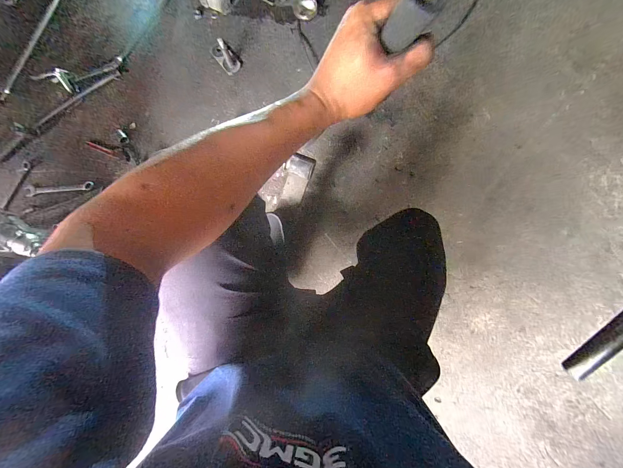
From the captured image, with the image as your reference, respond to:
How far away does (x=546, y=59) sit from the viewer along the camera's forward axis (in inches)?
34.81

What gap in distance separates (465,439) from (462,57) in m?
1.183

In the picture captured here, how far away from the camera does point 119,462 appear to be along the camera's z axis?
17.4 centimetres

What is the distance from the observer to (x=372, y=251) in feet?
1.947

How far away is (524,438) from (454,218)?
678 mm

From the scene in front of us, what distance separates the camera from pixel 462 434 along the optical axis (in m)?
0.793

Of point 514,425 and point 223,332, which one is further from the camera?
point 514,425

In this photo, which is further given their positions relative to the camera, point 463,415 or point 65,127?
point 65,127

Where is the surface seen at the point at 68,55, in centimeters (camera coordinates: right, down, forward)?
(-82.7, -60.7, 92.0)

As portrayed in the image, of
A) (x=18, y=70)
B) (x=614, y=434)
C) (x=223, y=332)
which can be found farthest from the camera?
(x=18, y=70)

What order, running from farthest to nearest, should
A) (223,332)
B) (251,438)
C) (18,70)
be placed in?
(18,70) → (223,332) → (251,438)

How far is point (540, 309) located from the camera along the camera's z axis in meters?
0.819

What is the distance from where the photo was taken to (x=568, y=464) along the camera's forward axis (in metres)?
0.788

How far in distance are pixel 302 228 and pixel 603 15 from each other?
3.914 ft

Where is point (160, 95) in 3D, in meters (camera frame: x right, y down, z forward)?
(-0.512, -0.467, 0.916)

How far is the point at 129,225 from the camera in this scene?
0.218 m

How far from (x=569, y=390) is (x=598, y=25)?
1.155 m

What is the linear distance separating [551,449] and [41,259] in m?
1.243

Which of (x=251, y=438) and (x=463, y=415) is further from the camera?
(x=463, y=415)

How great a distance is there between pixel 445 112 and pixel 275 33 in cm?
62.7

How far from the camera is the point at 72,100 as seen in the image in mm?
897

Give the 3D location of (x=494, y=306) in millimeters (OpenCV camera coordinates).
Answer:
(557, 220, 823)

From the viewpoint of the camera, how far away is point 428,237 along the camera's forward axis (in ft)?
2.014
